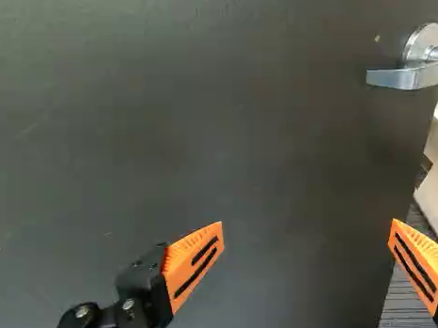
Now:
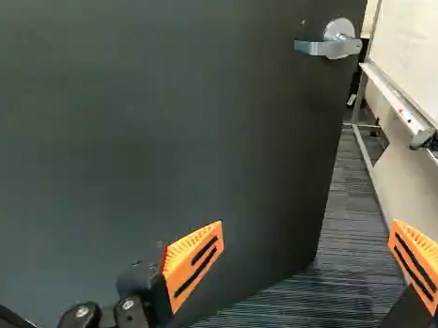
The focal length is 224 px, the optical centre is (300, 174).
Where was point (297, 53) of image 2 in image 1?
[368, 86]
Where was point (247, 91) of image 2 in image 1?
[295, 162]
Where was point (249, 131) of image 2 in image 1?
[299, 215]
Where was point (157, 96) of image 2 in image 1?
[146, 207]
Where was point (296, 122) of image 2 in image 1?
[362, 186]
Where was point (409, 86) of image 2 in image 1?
out of view
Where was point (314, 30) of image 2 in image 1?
[392, 49]
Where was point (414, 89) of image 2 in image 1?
out of view
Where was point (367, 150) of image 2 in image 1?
hidden
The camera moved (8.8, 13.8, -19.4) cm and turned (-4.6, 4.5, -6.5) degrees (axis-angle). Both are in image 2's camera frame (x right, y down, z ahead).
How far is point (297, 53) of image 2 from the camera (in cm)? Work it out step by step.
In image 1: (368, 86)
Lens distortion: small
With the camera's turn undone = (368, 86) rotated by (4.6, -4.5, 6.5) degrees = (362, 74)
Parallax in x = 362 − 297 = 65 px
Pixels from centre = 362 − 300 = 62 px
Depth = (focal length × move right − pixels from centre × move ahead) ÷ parallax = (224 × 8.8 − 62 × (-19.4)) ÷ 65 = (1971.2 − (-1202.8)) ÷ 65 = 3174 ÷ 65 = 48.8 cm
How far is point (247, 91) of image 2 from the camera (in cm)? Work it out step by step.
In image 1: (295, 162)
Lens distortion: small
With the camera's turn undone = (295, 162) rotated by (4.6, -4.5, 6.5) degrees = (280, 142)
Parallax in y = 142 − 91 = 51 px
Pixels from centre = 142 − 174 = -32 px
Depth = (focal length × move down − pixels from centre × move ahead) ÷ parallax = (224 × 13.8 − (-32) × (-19.4)) ÷ 51 = (3091.2 − 620.8) ÷ 51 = 2470.4 ÷ 51 = 48.4 cm
